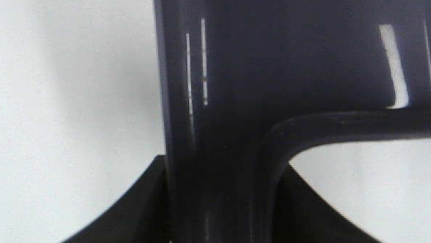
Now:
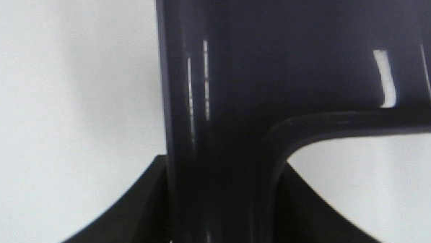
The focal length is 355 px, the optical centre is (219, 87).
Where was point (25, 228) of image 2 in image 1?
[14, 228]
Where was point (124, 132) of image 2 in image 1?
[114, 132]
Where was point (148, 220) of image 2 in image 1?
on the gripper
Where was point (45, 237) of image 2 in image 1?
[35, 238]
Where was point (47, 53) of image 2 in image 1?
[29, 48]
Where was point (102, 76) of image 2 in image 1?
[89, 72]
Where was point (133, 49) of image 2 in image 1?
[122, 44]
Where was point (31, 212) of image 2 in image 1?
[19, 213]
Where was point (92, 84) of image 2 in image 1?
[79, 81]
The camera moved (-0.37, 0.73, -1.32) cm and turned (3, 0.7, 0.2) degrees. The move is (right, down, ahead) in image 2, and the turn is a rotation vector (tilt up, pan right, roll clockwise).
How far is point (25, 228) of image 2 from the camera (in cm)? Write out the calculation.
In image 1: (14, 228)
Lens distortion: small
With the camera's turn undone = (14, 228) rotated by (-3, -0.7, -0.2) degrees = (4, 252)
Parallax in y = 252 - 228 = 24 px
Pixels from centre = 252 - 87 = 165 px
Depth = (focal length × move down - pixels from centre × move ahead) / parallax = (355 × 0.73 - 165 × (-1.32)) / 24 = (259.15 - (-217.8)) / 24 = 476.95 / 24 = 19.9 cm
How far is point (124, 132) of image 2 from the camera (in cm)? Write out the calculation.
In image 1: (114, 132)
Lens distortion: small
With the camera's turn undone = (114, 132) rotated by (-3, -0.7, -0.2) degrees = (109, 152)
Parallax in y = 152 - 132 = 20 px
Pixels from centre = 152 - 87 = 65 px
Depth = (focal length × move down - pixels from centre × move ahead) / parallax = (355 × 0.73 - 65 × (-1.32)) / 20 = (259.15 - (-85.8)) / 20 = 344.95 / 20 = 17.2 cm
